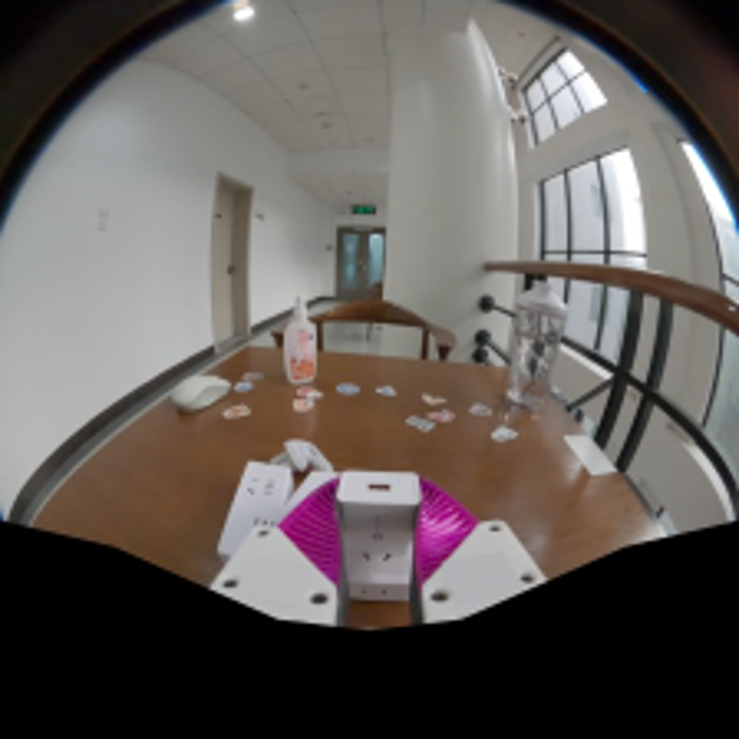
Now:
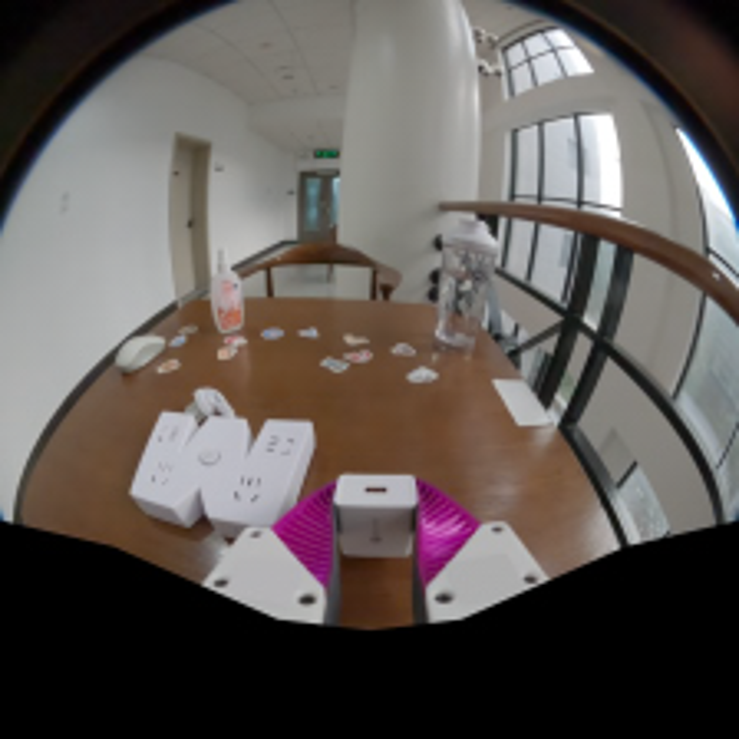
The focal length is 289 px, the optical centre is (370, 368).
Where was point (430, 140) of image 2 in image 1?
[474, 198]
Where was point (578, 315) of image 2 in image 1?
[629, 370]
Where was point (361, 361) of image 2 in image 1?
[445, 420]
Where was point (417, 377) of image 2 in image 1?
[500, 436]
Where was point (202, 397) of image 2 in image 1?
[295, 449]
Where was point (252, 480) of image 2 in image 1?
hidden
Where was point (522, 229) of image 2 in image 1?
[554, 285]
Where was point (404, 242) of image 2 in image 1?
[450, 303]
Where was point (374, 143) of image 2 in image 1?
[421, 201]
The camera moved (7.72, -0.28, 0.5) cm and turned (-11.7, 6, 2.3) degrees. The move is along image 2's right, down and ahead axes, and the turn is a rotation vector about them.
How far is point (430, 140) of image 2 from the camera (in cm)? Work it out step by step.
Same point in image 1: (474, 198)
Lens distortion: too large to triangulate
Depth: about 107.2 cm
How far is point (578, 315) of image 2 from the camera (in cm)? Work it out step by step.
Same point in image 1: (629, 370)
Lens distortion: too large to triangulate
Depth: about 44.1 cm
